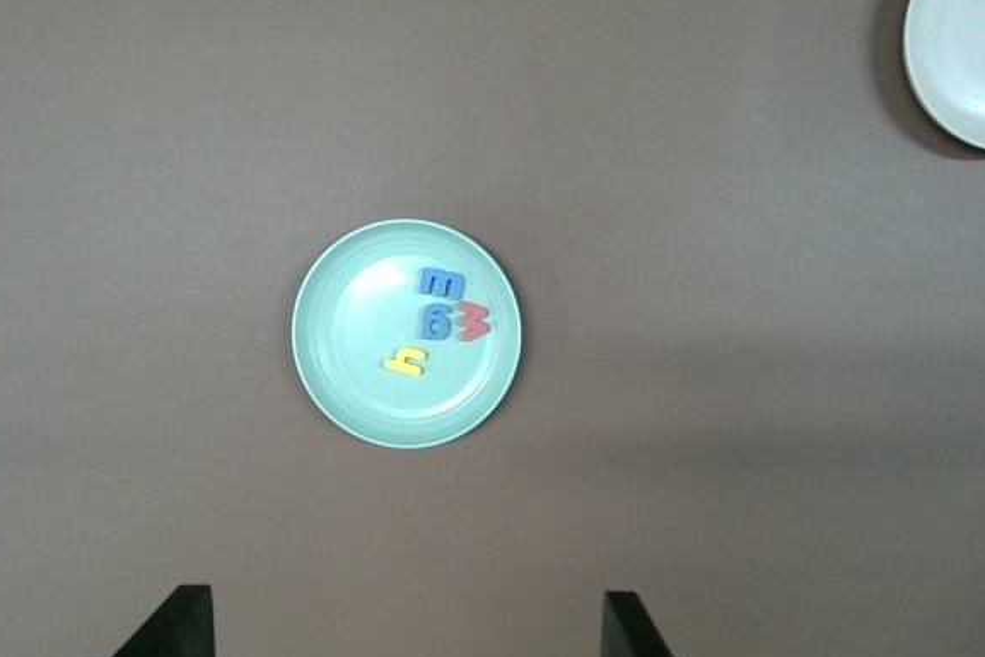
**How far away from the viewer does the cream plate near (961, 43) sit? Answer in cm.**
53.5 cm

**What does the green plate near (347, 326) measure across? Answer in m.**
0.199 m

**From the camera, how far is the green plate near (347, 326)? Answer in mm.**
596 mm

